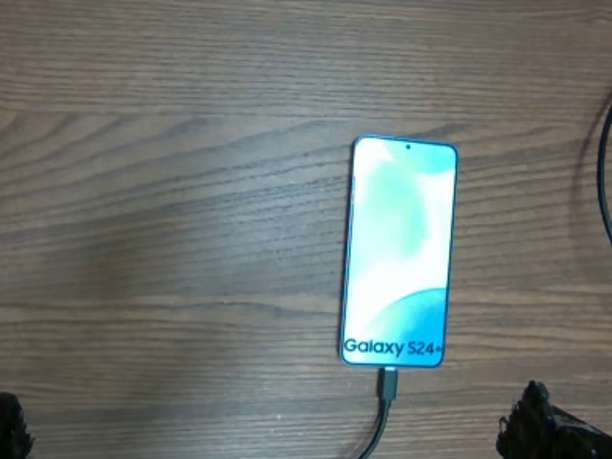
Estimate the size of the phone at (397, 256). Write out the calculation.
True size ≈ 15.6 cm
Endpoints: (390, 365), (406, 140)
Size in pixels = √((406 - 390)² + (365 - 140)²) = 226 px
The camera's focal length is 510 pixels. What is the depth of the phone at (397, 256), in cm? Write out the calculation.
Depth = focal length · true size / size in pixels = 510 · 15.6 / 226 = 35.2 cm
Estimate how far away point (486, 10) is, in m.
0.37
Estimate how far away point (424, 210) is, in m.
0.35
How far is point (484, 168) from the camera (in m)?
0.37
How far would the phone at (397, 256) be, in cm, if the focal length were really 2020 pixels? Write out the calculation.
Depth = focal length · true size / size in pixels = 2020 · 15.6 / 226 = 139.4 cm
